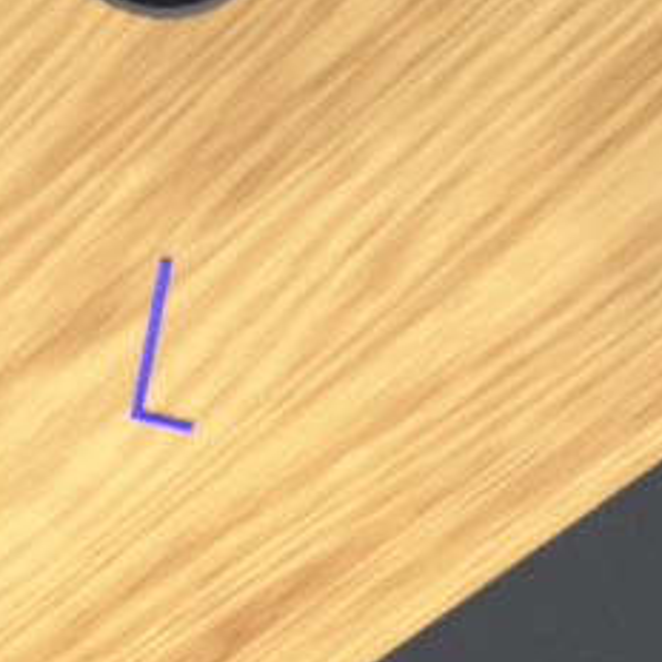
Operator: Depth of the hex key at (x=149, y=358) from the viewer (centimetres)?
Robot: 49.9cm
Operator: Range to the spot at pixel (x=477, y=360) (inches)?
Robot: 19.7in
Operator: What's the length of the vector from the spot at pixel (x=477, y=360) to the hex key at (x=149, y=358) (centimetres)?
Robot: 13.3cm
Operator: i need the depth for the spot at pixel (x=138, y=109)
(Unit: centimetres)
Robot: 47.1cm
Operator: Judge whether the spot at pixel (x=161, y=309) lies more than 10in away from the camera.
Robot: yes
